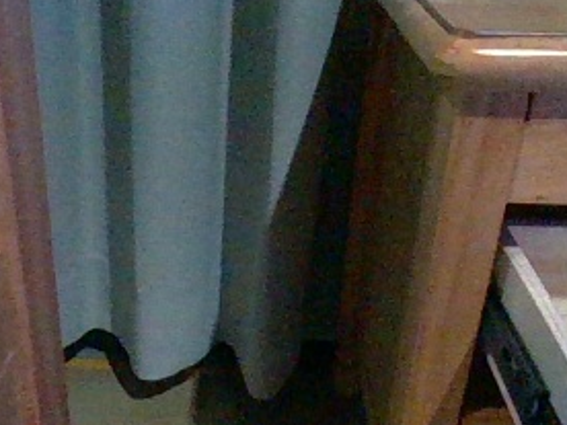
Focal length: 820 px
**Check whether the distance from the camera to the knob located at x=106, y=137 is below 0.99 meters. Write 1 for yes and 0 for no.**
I can't find the knob in this picture.

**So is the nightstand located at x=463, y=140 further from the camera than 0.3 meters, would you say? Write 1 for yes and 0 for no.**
1

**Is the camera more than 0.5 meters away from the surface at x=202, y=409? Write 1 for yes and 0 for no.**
1

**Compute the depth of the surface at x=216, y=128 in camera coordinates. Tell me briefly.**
0.835 meters or so.

